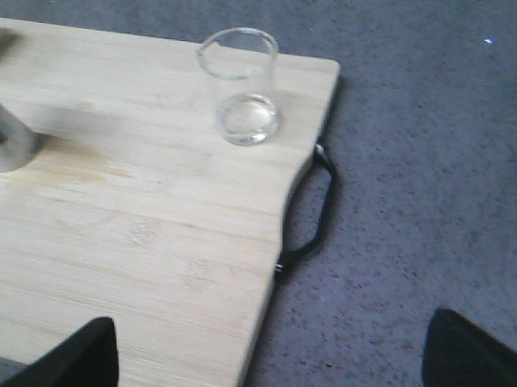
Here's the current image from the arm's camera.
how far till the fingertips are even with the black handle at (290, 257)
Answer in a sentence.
The remaining forward travel before the fingers are even with the black handle at (290, 257) is 15.1 cm.

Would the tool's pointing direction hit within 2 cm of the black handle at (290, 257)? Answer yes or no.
No

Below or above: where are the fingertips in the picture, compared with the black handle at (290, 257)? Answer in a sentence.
The fingertips appear below the black handle at (290, 257) in the picture.

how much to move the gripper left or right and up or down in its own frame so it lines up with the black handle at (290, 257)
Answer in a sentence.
To line the gripper up with the black handle at (290, 257) in its own frame, it should move 1.0 cm to the right and 4.7 cm down.

